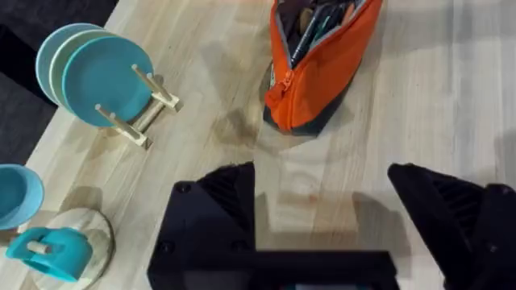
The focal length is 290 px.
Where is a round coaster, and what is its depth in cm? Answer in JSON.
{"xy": [85, 220], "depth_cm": 36.1}
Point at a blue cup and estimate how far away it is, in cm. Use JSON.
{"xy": [22, 192], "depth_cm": 28.1}
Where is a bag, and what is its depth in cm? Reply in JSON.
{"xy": [303, 96], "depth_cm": 31.8}
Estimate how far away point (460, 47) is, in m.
0.390
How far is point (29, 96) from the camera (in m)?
1.620
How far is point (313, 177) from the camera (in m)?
0.350
